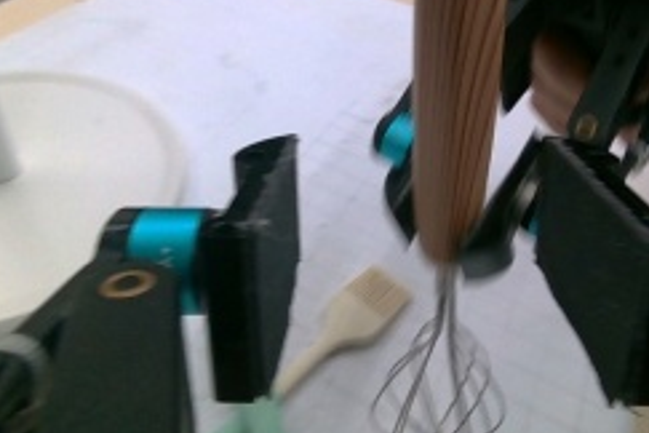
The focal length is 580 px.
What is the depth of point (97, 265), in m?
0.072
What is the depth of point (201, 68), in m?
0.461
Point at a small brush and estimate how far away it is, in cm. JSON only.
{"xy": [351, 316], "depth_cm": 30.9}
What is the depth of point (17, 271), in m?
0.295
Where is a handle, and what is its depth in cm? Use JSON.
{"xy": [458, 36], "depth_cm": 11.2}
